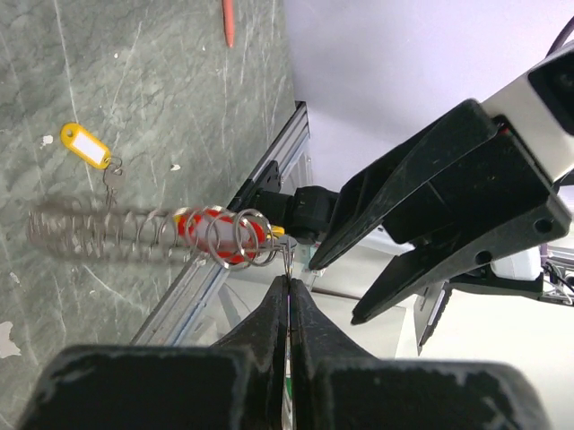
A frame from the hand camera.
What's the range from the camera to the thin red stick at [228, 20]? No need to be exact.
0.44 m

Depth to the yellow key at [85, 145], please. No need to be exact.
0.29 m

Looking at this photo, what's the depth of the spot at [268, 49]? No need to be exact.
0.57 m

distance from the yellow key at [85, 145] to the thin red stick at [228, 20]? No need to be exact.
0.26 m

